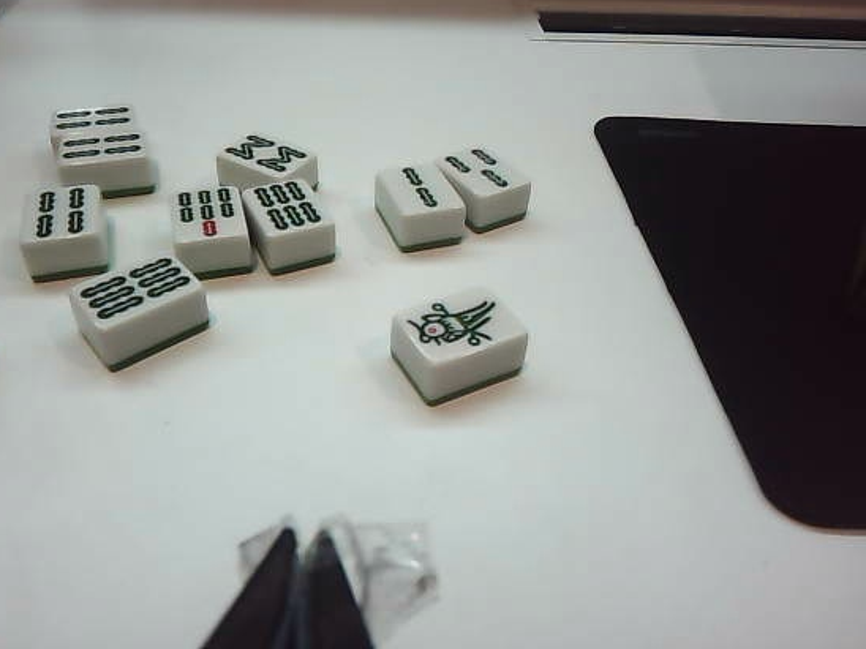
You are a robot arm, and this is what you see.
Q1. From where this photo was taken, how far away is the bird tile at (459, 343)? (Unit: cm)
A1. Estimated at 26.2 cm.

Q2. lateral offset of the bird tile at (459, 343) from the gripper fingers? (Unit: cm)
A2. Roughly 3.9 cm to the right for the bird tile at (459, 343).

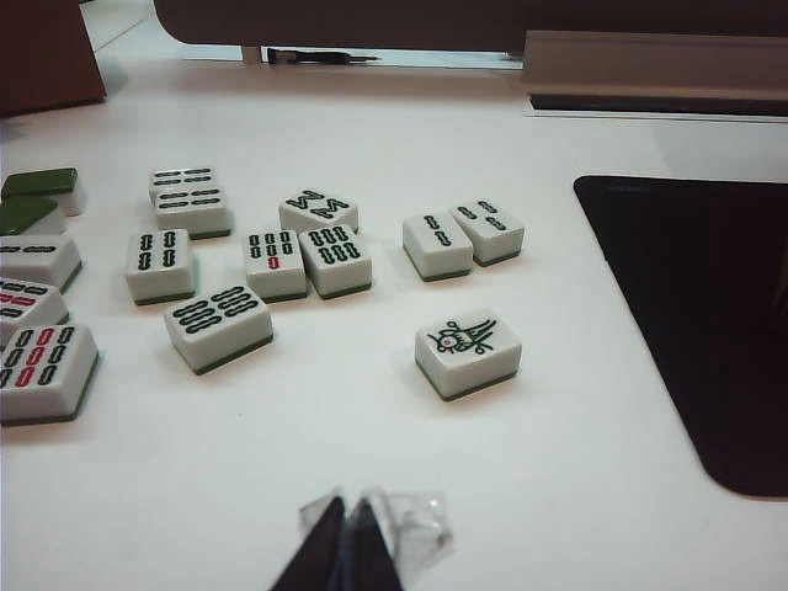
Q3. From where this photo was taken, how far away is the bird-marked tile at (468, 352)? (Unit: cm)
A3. Estimated at 26.2 cm.

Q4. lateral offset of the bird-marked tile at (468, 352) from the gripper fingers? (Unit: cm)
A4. Roughly 3.8 cm to the right for the bird-marked tile at (468, 352).

